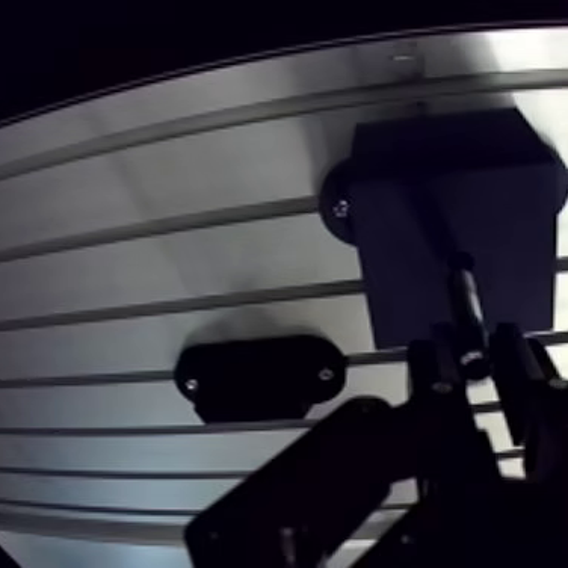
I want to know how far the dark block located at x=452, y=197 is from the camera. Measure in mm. ~198 mm.
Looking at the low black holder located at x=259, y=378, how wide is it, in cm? ~4.7 cm.
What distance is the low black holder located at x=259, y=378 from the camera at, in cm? ~32.2 cm.
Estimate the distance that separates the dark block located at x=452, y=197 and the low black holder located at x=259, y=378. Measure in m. ~0.175 m.
